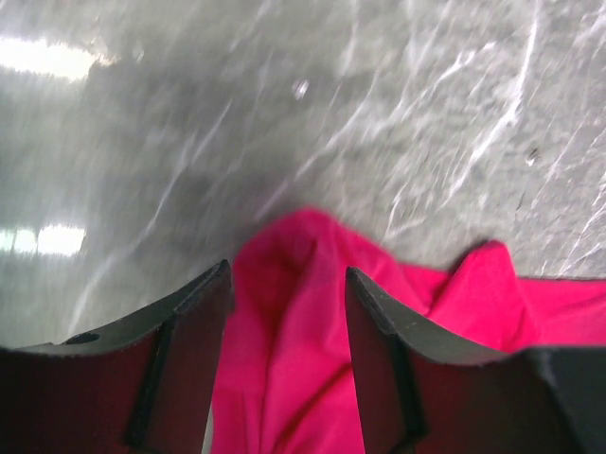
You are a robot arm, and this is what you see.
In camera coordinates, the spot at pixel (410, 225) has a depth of 0.229 meters.
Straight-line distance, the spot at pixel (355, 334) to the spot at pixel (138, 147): 0.116 meters.
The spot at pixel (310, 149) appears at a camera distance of 0.187 meters.
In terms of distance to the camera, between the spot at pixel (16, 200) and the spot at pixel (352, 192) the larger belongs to the spot at pixel (352, 192).
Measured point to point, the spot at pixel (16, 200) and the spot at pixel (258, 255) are 0.101 meters apart.
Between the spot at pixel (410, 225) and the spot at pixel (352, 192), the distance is 0.049 meters.
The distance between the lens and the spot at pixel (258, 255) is 0.176 meters.
